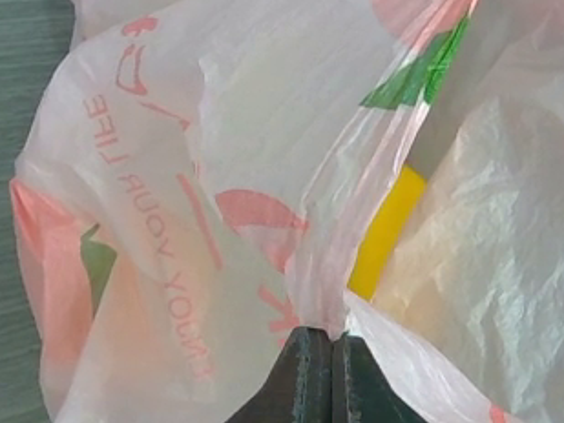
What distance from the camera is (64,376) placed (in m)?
0.30

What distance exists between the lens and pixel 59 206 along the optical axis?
0.869 feet

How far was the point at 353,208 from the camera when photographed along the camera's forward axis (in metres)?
0.15

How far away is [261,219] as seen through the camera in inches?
6.19

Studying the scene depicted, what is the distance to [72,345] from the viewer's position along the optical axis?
0.952 feet

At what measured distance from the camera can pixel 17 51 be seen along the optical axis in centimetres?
34.7

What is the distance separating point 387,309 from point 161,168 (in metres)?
0.13

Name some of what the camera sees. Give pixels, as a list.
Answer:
- bag (216, 234)

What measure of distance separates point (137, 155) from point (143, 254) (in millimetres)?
32

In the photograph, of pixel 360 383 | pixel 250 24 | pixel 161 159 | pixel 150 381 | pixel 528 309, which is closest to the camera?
pixel 360 383

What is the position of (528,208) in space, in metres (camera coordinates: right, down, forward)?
(0.106, -0.001, 0.302)

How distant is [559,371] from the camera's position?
0.957 feet

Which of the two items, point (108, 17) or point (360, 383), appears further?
point (108, 17)

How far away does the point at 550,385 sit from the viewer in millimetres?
291

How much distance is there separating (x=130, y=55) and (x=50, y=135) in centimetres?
4.9

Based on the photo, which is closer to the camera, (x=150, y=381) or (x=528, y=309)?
(x=150, y=381)

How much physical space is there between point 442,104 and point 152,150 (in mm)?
154

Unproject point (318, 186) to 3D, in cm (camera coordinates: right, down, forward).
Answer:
(0.8, -0.5, 15.1)
